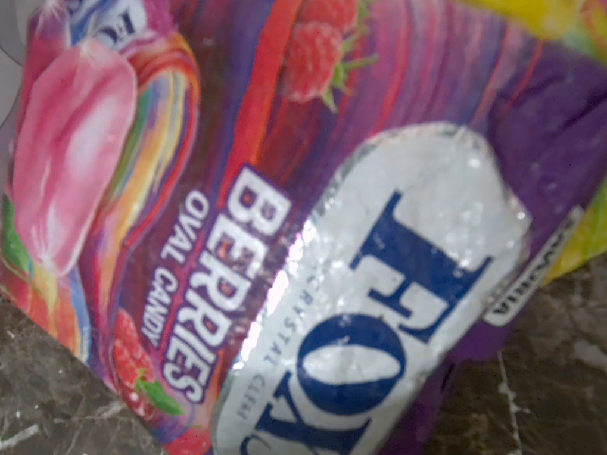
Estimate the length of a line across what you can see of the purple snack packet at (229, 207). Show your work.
Actual span ≈ 11.0 cm
Opposite edges: (24, 89), (476, 351)
Span in pixels = √((476 - 24)² + (351 - 89)²) = 522 px
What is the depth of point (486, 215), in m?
0.062
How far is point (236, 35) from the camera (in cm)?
7.2
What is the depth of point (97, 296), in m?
0.093
